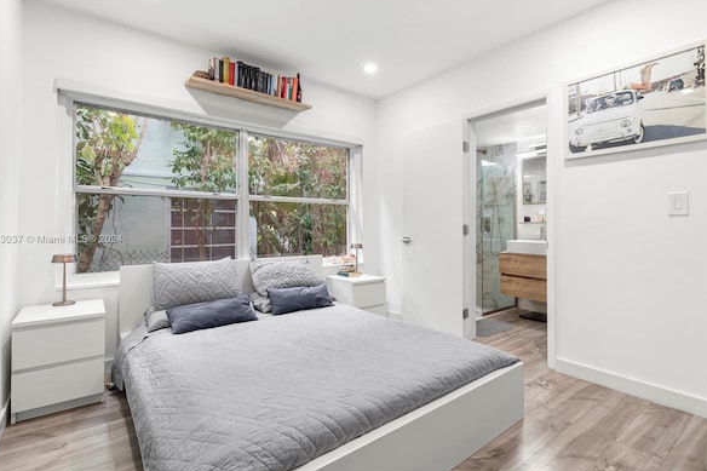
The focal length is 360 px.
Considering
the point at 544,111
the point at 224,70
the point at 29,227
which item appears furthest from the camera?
the point at 544,111

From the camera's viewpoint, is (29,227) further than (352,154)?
No

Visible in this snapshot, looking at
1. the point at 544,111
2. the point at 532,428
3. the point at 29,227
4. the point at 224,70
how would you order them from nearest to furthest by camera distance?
the point at 532,428
the point at 29,227
the point at 224,70
the point at 544,111

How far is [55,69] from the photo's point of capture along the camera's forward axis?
8.42ft

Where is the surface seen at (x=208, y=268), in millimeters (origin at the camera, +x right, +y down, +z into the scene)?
(-1112, 252, 2796)

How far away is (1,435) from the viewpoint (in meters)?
1.90

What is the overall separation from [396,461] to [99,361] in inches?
76.6

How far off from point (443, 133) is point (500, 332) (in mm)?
2116

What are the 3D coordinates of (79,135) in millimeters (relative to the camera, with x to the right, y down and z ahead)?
(-2077, -760, 2772)

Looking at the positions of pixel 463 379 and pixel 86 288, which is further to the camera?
pixel 86 288

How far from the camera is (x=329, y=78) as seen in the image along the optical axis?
12.4 feet

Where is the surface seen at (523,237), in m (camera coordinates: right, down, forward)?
(2.28, 0.03, 4.86)

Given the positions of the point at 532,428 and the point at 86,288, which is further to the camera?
the point at 86,288

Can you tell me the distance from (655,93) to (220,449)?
2.99 m

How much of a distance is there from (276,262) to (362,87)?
7.20 feet

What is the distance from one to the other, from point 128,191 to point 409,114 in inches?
112

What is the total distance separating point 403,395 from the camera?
1.50 metres

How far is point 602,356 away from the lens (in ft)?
8.32

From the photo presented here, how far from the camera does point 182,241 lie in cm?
320

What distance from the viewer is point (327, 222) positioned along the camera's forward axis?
4163mm

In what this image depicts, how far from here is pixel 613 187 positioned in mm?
2471

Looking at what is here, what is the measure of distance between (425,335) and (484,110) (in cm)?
216

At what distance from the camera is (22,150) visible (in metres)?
2.46
